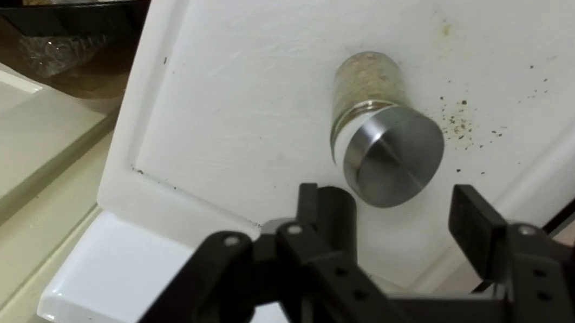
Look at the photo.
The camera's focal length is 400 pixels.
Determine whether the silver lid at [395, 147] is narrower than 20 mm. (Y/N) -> N
